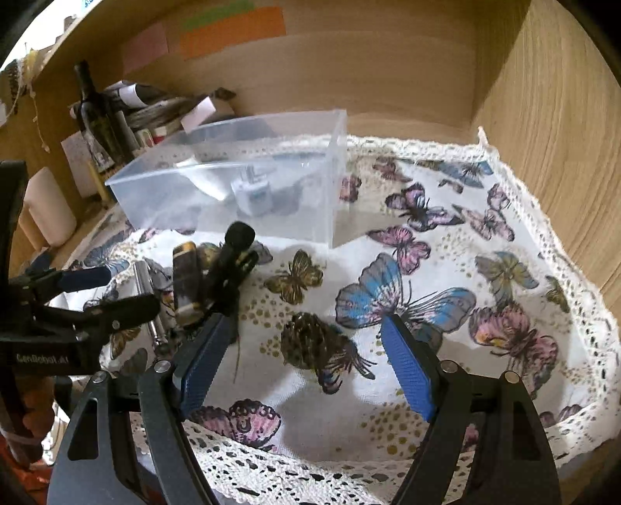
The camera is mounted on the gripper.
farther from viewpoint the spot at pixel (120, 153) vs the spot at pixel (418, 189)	spot at pixel (120, 153)
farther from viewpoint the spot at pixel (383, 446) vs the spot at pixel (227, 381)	spot at pixel (227, 381)
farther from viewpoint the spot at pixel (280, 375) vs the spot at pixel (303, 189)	spot at pixel (303, 189)
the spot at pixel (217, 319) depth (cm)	10.3
